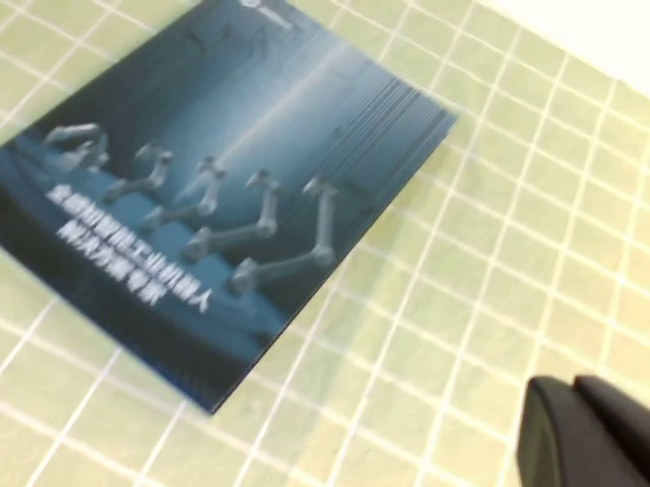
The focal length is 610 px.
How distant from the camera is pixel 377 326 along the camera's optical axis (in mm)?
396

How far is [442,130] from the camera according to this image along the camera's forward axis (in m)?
0.448

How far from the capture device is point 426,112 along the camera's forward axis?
45.1 centimetres

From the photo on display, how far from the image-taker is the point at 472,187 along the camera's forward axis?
0.462m

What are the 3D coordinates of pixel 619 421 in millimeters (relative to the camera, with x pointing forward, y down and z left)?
(96, 25, -46)

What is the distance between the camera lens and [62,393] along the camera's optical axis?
33.5 cm

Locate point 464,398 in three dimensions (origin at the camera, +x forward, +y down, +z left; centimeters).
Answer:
(39.1, 8.9, -9.0)

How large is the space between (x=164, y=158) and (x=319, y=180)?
100 mm

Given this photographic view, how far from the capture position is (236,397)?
0.356 m

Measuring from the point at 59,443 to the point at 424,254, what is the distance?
0.828 feet

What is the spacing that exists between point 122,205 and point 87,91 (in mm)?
92

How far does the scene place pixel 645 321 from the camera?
1.478 feet

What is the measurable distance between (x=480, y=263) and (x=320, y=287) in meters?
0.121

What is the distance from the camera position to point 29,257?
350mm

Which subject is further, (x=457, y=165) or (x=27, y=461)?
(x=457, y=165)

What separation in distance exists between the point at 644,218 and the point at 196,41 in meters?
0.369

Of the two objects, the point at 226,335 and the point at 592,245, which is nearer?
the point at 226,335

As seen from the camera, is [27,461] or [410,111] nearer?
[27,461]

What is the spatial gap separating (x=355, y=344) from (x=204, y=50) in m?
0.233

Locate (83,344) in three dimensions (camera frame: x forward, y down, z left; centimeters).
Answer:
(34.8, 4.9, 13.4)

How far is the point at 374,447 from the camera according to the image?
36.4cm
